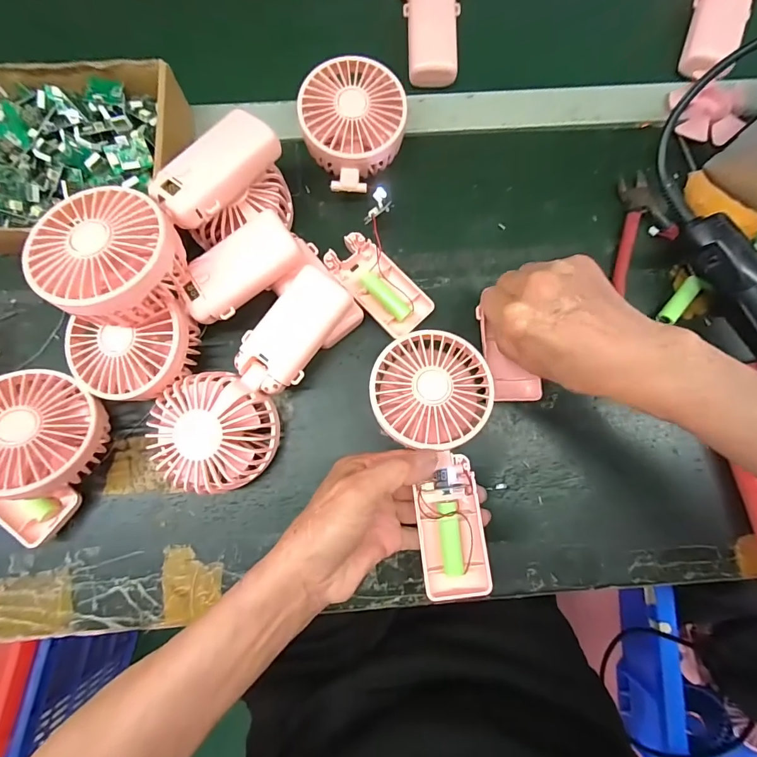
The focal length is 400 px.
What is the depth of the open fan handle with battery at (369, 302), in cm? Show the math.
Edge pixels: (329, 248), (412, 331)
True size: about 9.9 cm
Size in the image = sqrt((412 - 329)^2 + (331 - 248)^2) = 117 px
Depth = focal length * true size / size in the image = 400 * 9.9 / 117 = 33.8 cm
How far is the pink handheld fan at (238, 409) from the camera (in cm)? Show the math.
Edge pixels: (159, 473), (353, 299)
True size: about 19.7 cm
Size in the image = sqrt((353 - 159)^2 + (473 - 299)^2) = 261 px
Depth = focal length * true size / size in the image = 400 * 19.7 / 261 = 30.2 cm
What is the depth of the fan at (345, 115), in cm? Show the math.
Edge pixels: (352, 55), (352, 192)
True size: about 11.7 cm
Size in the image = 192 - 55 = 137 px
Depth = focal length * true size / size in the image = 400 * 11.7 / 137 = 34.2 cm
